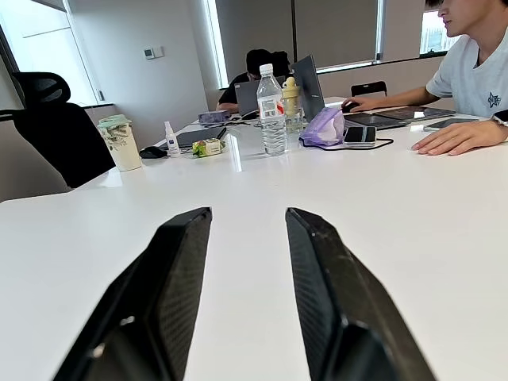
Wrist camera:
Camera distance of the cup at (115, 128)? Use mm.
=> 652
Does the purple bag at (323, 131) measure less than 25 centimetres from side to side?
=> Yes.
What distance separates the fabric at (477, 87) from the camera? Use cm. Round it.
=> 74
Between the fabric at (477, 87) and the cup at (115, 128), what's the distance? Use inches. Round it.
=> 43
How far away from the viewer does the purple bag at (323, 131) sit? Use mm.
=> 635
